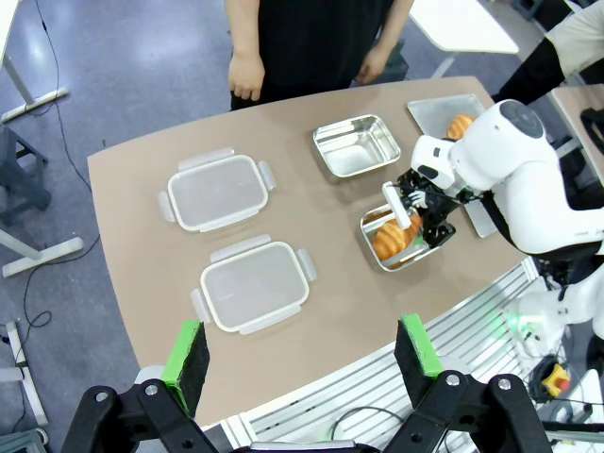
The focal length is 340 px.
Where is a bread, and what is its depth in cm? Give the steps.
Pixel: (391, 240)
Endpoints: (389, 220), (405, 247)
Apparent span = √((405 - 389)² + (247 - 220)²) = 31 px
Real span ≈ 6.4 cm
Depth = focal length · real span / apparent span = 340 · 6.4 / 31 = 70.2 cm
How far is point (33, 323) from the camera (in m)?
1.194
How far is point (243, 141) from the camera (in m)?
0.721
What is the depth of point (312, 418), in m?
0.701
